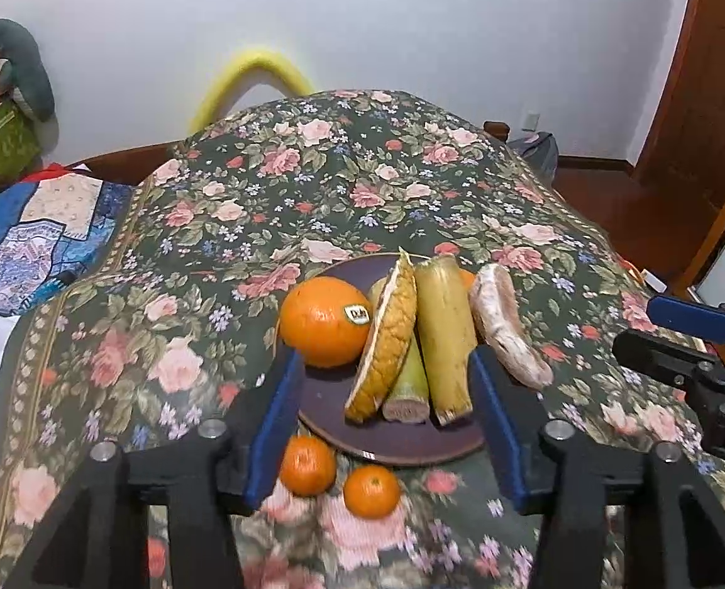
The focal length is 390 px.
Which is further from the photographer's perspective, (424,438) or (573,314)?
(573,314)

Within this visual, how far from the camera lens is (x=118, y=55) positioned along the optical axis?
1.011 meters

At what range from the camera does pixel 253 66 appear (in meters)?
1.188

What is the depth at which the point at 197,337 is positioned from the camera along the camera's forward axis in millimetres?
291

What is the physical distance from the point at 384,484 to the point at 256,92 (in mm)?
1426

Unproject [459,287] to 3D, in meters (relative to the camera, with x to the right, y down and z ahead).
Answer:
(0.064, -0.004, 0.251)

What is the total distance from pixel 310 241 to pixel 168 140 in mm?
1286

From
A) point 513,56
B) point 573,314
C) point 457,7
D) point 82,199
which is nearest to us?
point 573,314

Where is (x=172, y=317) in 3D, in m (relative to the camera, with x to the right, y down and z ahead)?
(-0.160, 0.022, 0.299)

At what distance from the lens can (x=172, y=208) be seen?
0.486m

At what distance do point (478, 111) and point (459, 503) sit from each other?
1.695 meters

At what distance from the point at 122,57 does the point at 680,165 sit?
2674mm

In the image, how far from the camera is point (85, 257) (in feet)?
2.075

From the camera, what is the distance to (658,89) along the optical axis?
1482mm

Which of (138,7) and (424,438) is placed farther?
(138,7)

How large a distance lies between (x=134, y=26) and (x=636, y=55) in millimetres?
2360

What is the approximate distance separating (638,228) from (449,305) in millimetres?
1860

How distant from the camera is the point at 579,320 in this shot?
0.330m

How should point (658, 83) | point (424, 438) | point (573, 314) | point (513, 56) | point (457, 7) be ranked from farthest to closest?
1. point (658, 83)
2. point (513, 56)
3. point (457, 7)
4. point (573, 314)
5. point (424, 438)

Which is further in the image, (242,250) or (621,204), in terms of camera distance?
(621,204)

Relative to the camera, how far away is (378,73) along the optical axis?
1332 mm

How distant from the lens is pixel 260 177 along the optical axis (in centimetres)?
53.7

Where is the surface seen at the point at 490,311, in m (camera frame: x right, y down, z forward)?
(0.087, 0.013, 0.256)
